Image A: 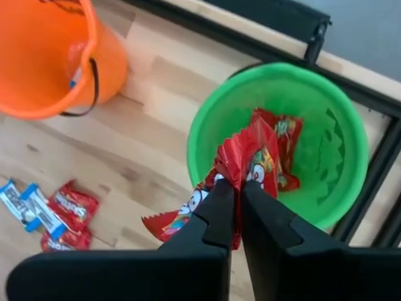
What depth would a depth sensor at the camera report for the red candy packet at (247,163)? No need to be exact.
11 centimeters or so.
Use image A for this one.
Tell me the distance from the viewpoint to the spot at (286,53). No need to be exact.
About 35 centimeters from the camera.
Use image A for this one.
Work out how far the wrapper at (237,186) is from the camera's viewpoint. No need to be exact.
Looks like 10 centimeters.
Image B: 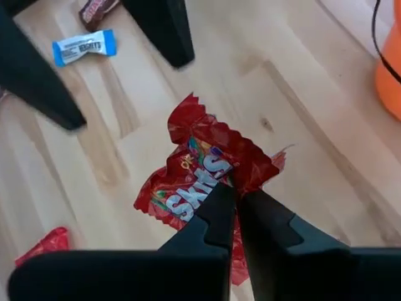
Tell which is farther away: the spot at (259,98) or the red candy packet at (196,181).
It would be the spot at (259,98).
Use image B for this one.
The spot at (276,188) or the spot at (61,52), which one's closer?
The spot at (276,188) is nearer.
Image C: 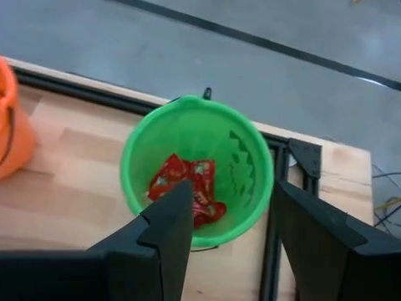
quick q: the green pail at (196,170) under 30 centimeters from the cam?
no
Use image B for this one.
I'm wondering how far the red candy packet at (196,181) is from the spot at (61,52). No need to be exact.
Around 36 centimeters, point to point.
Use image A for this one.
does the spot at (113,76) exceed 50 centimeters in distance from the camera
no
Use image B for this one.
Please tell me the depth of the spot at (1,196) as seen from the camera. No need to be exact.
About 38 centimeters from the camera.
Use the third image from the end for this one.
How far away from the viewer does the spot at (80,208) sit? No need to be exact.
44 centimeters from the camera.
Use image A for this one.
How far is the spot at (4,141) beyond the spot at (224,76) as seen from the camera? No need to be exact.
9 centimeters, approximately.
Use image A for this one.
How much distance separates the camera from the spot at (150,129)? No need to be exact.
Depth: 42 centimeters.
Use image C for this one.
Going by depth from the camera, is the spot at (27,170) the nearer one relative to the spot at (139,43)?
yes
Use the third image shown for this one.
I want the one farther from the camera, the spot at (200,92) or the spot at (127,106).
The spot at (200,92) is deeper.
